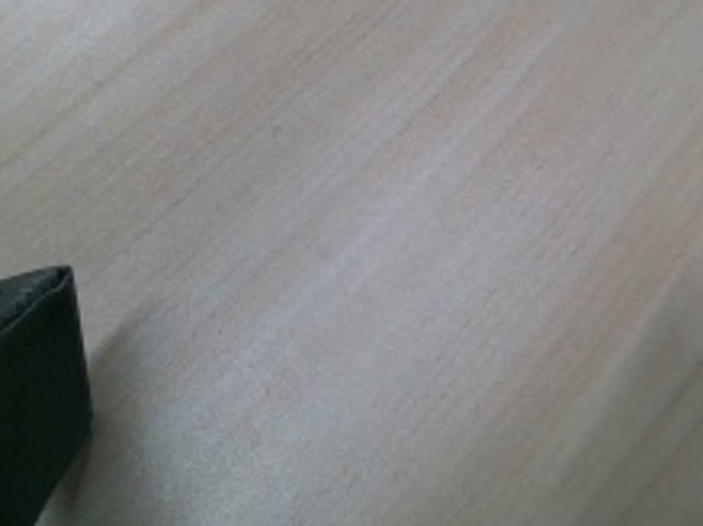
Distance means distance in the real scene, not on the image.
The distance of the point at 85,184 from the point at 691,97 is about 4 inches.
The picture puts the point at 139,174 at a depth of 5 inches.
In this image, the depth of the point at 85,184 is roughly 5 inches.
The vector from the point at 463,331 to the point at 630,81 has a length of 2 inches.
